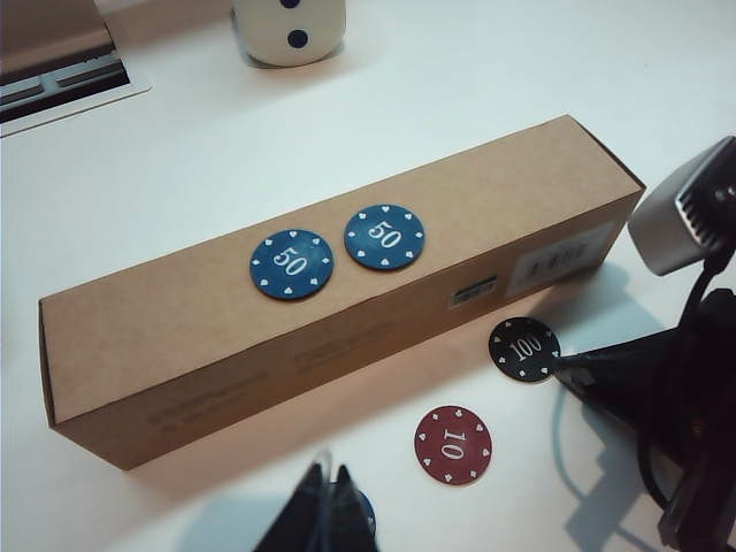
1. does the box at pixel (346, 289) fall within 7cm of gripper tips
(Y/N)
N
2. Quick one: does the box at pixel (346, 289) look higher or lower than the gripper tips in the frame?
higher
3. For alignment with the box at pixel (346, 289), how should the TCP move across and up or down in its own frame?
left 0.6cm, down 4.0cm
